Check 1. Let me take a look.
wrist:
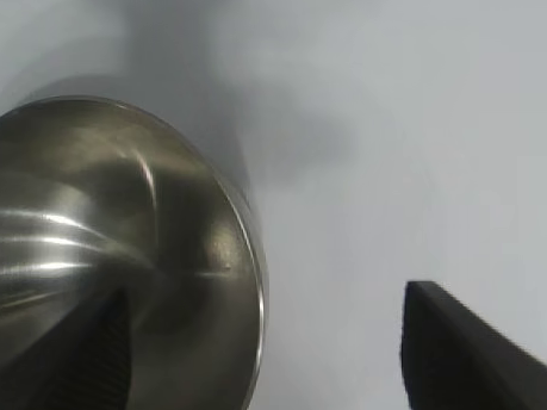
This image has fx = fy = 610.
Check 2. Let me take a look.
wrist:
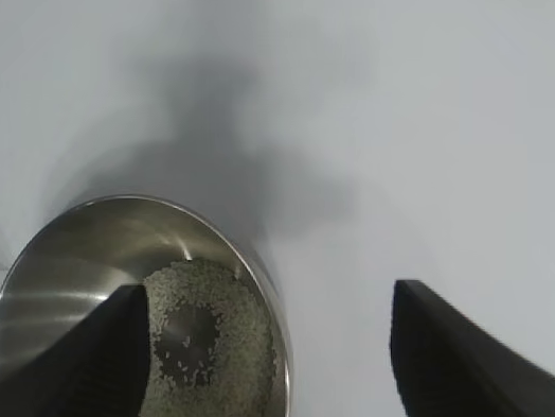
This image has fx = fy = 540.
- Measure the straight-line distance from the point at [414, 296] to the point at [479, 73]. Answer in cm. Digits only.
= 26
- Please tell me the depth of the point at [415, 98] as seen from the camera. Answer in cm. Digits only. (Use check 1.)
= 30
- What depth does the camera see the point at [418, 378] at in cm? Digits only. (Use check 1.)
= 11
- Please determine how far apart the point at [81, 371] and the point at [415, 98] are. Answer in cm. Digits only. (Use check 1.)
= 24
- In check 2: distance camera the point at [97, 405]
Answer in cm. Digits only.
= 9
